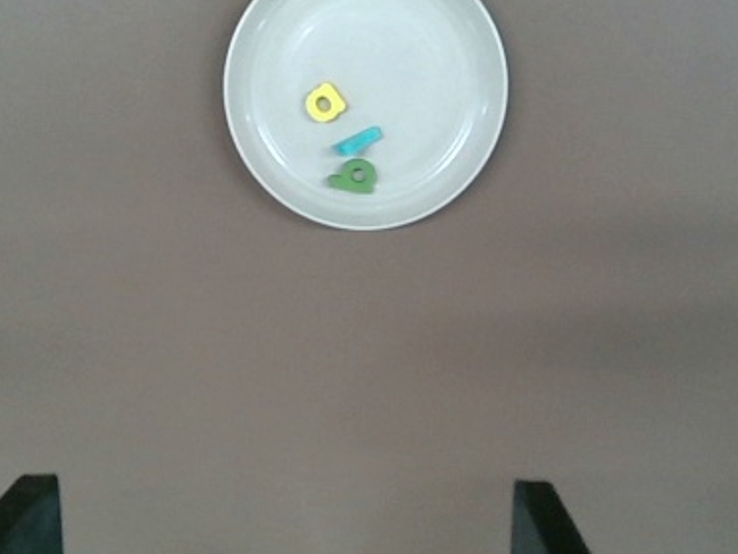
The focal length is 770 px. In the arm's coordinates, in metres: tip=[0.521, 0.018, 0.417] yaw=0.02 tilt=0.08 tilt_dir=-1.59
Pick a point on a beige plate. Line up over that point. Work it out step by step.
Beige plate: pixel (401, 38)
Going straight down, the gripper lands at: (325, 187)
Gap right in the image ≈ 0.055 m
Gap up in the image ≈ 0.107 m
Image right, in the arm's axes = (cos(yaw), sin(yaw)) = (cos(0.02), sin(0.02)) = (1.000, 0.020)
Image up, in the arm's axes = (-sin(yaw), cos(yaw)) = (-0.020, 1.000)
Move = gap right × image right + gap up × image up = 0.055 × (1.000, 0.020) + 0.107 × (-0.020, 1.000) = (0.053, 0.108) m
Goal = tip + move = (0.521, 0.018) + (0.053, 0.108) = (0.574, 0.126) m
Distance to move = √(0.053² + 0.108²) = 0.120 m
Lined up already (within 0.02 m)? 0.120 ≥ 0.02, so no
